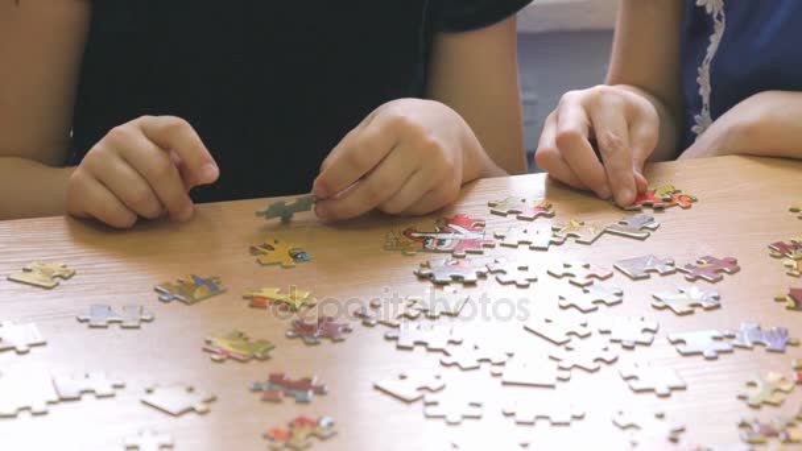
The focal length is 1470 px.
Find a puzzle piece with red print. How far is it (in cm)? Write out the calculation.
Location: (289, 388)
Opposite edges: (251, 388), (325, 388)
Apparent size = 325 - 251 = 74 px
Real size ~ 3.5 cm
Depth = focal length * real size / apparent size = 1470 * 3.5 / 74 = 69.5 cm
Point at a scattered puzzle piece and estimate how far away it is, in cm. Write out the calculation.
Location: (542, 413)
Opposite edges: (501, 410), (583, 416)
Apparent size = sqrt((583 - 501)**2 + (416 - 410)**2) = 82 px
Real size ~ 3.8 cm
Depth = focal length * real size / apparent size = 1470 * 3.8 / 82 = 68.1 cm
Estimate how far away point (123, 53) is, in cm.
104.4
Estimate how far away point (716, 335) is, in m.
0.734
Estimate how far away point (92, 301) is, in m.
0.780
